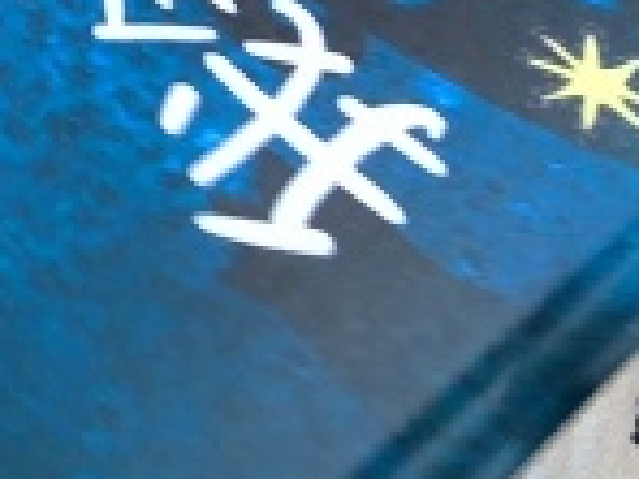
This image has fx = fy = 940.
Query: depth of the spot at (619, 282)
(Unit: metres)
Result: 0.112 m.
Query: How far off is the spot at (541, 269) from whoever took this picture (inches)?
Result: 4.3 in.
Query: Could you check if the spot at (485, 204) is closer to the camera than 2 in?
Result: Nope.
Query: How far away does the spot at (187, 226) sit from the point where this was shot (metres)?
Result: 0.100 m.
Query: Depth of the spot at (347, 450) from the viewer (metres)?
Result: 0.093 m.
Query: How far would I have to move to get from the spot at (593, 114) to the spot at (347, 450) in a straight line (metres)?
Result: 0.060 m.
